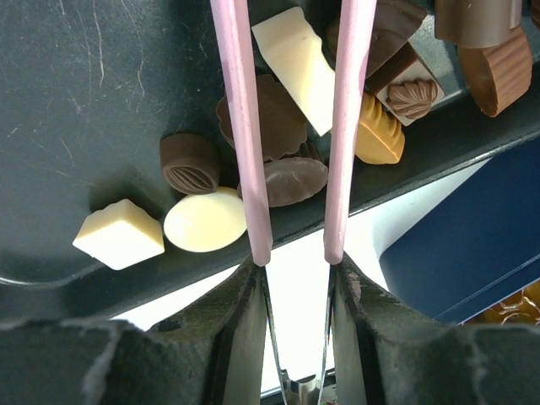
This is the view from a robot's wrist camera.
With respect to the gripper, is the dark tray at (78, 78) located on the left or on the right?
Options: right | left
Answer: left
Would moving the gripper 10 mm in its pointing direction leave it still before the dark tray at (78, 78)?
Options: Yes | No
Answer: Yes
